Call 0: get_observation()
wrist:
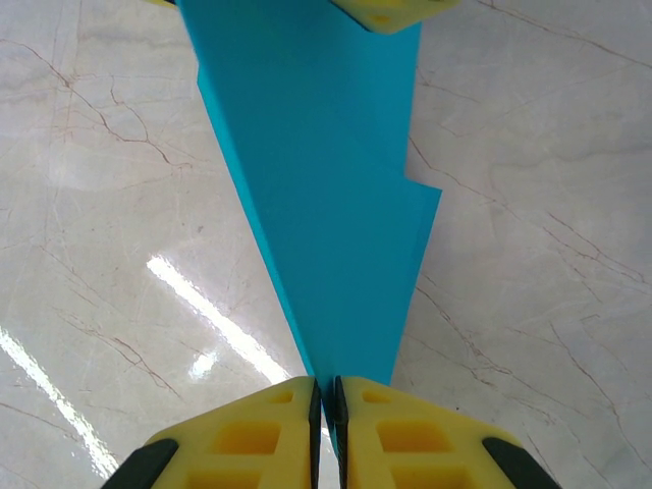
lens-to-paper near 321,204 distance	11.1 centimeters
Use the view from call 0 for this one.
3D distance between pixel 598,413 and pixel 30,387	19.2 centimeters
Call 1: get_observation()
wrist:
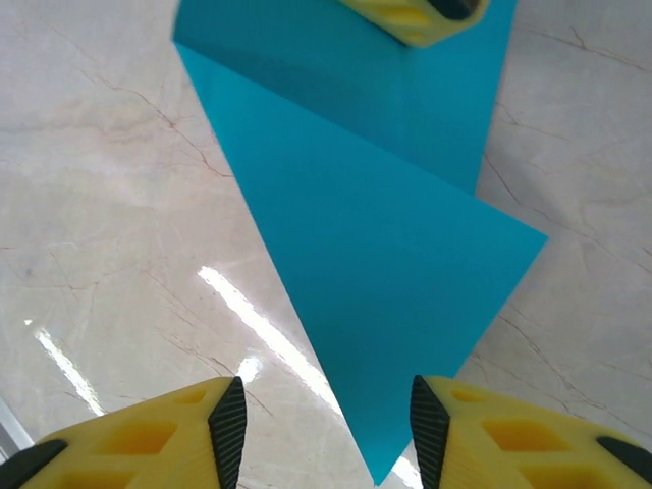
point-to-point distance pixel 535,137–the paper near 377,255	6.2 centimeters
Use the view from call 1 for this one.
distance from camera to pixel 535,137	12.5 centimeters
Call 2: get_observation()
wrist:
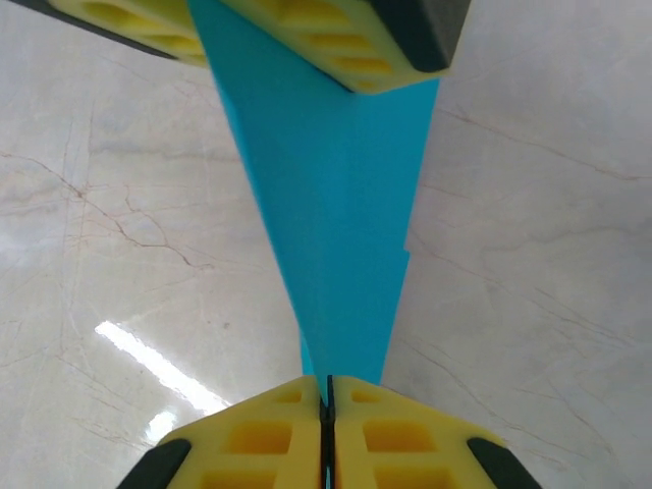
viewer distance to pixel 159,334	14.6 centimeters
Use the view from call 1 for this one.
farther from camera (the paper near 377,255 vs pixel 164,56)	pixel 164,56
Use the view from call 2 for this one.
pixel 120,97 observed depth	15.6 centimeters
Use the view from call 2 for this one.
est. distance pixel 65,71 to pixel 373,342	16.0 centimeters
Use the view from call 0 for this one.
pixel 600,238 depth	11.2 centimeters
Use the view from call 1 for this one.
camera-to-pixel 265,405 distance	14.8 centimeters
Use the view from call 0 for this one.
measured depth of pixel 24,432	15.0 centimeters
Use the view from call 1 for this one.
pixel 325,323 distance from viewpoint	12.9 centimeters
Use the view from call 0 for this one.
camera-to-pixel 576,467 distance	11.3 centimeters
